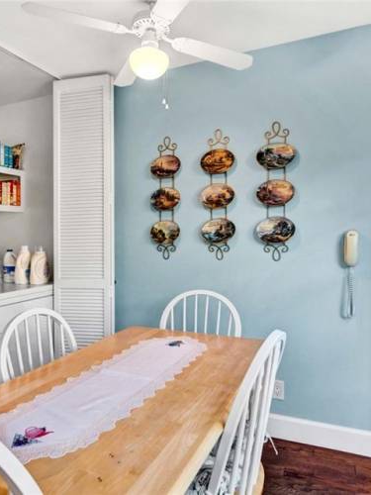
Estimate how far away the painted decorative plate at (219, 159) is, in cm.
243.2
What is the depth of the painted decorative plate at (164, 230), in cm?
261.5
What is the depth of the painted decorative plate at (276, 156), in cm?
226.9
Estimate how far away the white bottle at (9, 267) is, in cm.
292.8
